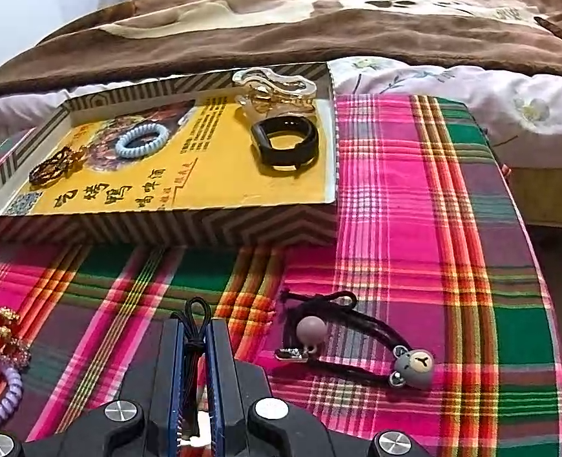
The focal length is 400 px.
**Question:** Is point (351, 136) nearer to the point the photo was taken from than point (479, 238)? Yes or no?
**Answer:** no

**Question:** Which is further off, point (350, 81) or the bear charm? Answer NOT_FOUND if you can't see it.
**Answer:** point (350, 81)

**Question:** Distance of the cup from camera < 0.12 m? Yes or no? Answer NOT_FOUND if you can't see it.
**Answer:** NOT_FOUND

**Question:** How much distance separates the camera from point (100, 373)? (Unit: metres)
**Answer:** 0.194 m

